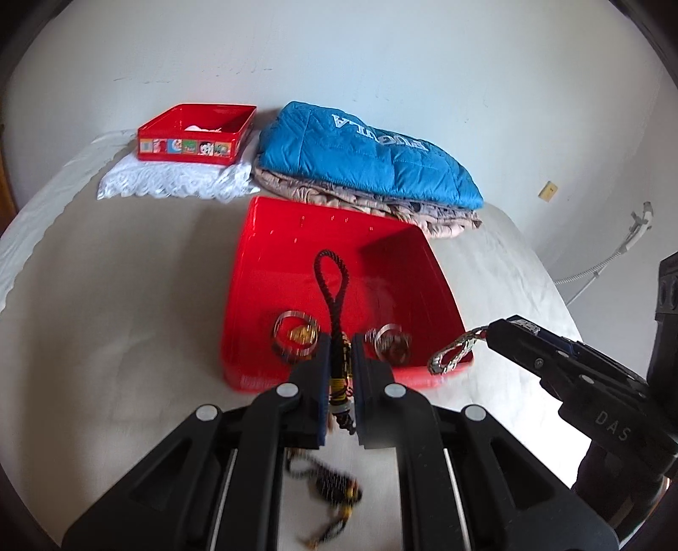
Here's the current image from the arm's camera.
**Question:** How much extra distance from the camera does the spot at pixel (204, 115) have compared with the spot at pixel (313, 315)? Roughly is fine. Answer in a sentence.
**Answer:** From the viewpoint, the spot at pixel (204, 115) is farther than the spot at pixel (313, 315) by approximately 22 centimeters.

**Question:** How much extra distance from the camera does the spot at pixel (393, 136) have compared with the spot at pixel (445, 415)? Roughly is fine. Answer in a sentence.
**Answer:** From the viewpoint, the spot at pixel (393, 136) is farther than the spot at pixel (445, 415) by approximately 45 centimeters.

**Question:** How far does the camera sit from the spot at pixel (508, 314)? Roughly is fine. Answer in a sentence.
**Answer:** The z-distance from the camera to the spot at pixel (508, 314) is 43 centimeters.

**Question:** From the spot at pixel (202, 176), how far is the spot at pixel (445, 415)? Roughly is fine. Answer in a sentence.
**Answer:** The real-world distance between the spot at pixel (202, 176) and the spot at pixel (445, 415) is approximately 47 centimeters.

**Question:** How far does the spot at pixel (202, 176) lie from the point of view of this shot? Roughly is fine. Answer in a sentence.
**Answer:** The z-distance from the camera to the spot at pixel (202, 176) is 39 centimeters.

**Question:** What depth would a depth sensor at the camera report for the spot at pixel (177, 148)? Roughly is fine. Answer in a sentence.
**Answer:** The distance between the lens and the spot at pixel (177, 148) is 38 centimeters.

